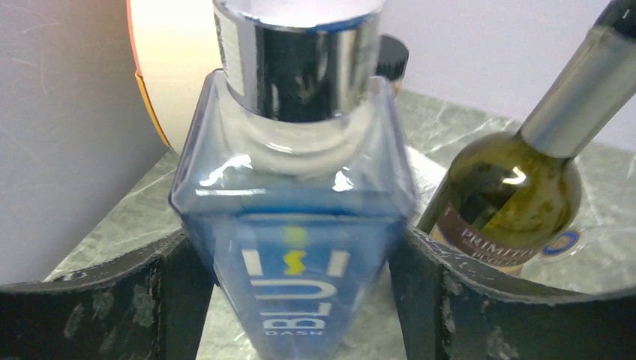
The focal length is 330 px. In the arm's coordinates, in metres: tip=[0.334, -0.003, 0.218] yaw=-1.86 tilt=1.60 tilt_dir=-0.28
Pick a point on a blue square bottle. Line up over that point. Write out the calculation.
Blue square bottle: pixel (292, 247)
Going straight down, the gripper lands at: (296, 341)
Gap right in the picture ≈ -0.004 m
Gap up in the picture ≈ -0.037 m (measured in the arm's xy plane; from this camera angle, the point appears above the landing spot)
Picture right, in the arm's axes = (cos(yaw), sin(yaw)) = (cos(-1.86), sin(-1.86)) = (-0.285, -0.958)
Picture up, in the arm's axes = (-sin(yaw), cos(yaw)) = (0.958, -0.285)
Move = gap right × picture right + gap up × picture up = -0.004 × (-0.285, -0.958) + (-0.037) × (0.958, -0.285) = (-0.034, 0.014) m
New position = tip + move = (0.334, -0.003) + (-0.034, 0.014) = (0.300, 0.011) m
Distance to move = √((-0.034)² + 0.014²) = 0.037 m
Lined up before moving (within 0.02 m)? 0.037 ≥ 0.02, so no
